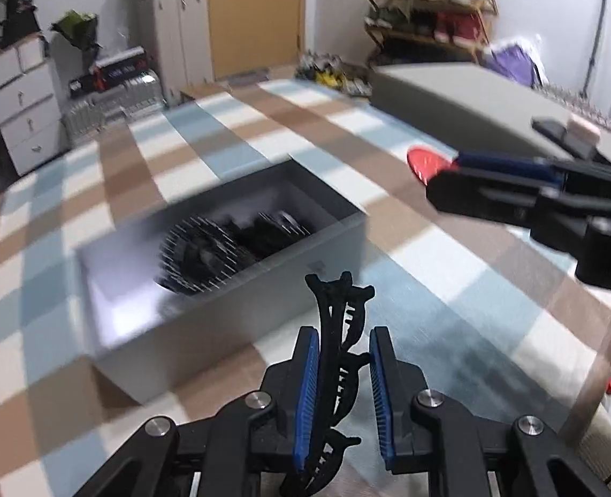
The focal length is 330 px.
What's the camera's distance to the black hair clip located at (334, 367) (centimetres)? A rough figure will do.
about 12 centimetres
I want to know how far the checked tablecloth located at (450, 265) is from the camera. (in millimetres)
about 250 millimetres
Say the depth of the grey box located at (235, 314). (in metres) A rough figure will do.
about 0.18 metres
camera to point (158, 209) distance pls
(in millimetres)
about 214 millimetres
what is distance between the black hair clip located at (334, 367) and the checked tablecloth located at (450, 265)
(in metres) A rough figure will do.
about 0.17 metres
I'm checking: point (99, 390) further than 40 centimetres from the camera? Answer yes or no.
no
